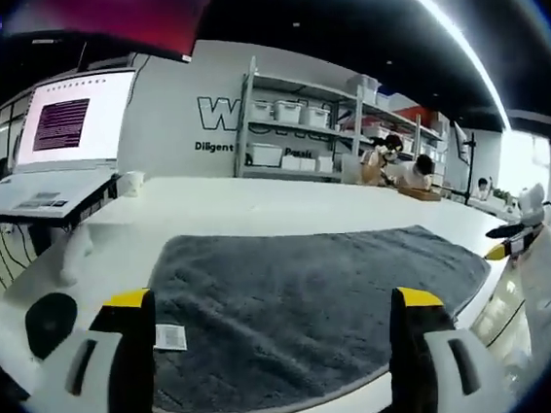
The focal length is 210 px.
Prompt: Estimate the real-world distance between the dark grey plush towel at (306,294) and the spot at (218,115). [cm]
Response: 281 cm

Prompt: Estimate the real-world distance between the white care label at (169,336) and the white table at (247,202). [cm]
Response: 54 cm

Prompt: Estimate the real-world distance between the spot at (348,113) and the spot at (135,105). [cm]
Response: 335 cm

Prompt: Estimate the real-world distance between the spot at (414,145) and the spot at (323,369). [cm]
Response: 417 cm

Prompt: Estimate the real-world distance between the spot at (241,182) and the spot at (218,111). [cm]
Response: 199 cm

Prompt: Camera-to-white care label at (169,336) range? [cm]
Response: 15 cm

Prompt: The dark grey plush towel at (306,294) is how far from the camera? [cm]
Response: 25 cm

Prompt: Estimate the camera's range to the spot at (348,113). [cm]
Response: 313 cm

